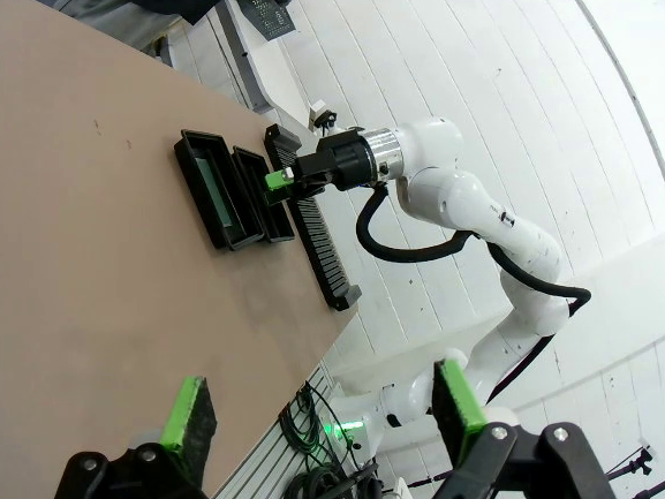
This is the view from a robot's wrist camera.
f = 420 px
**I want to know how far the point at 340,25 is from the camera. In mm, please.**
about 2143 mm

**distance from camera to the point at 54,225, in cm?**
about 31.7 cm

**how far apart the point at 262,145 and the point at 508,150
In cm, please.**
about 150.9 cm

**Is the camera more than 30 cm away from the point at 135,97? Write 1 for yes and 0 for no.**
1

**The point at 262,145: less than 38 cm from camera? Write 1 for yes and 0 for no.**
0

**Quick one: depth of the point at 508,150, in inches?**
about 77.8 in

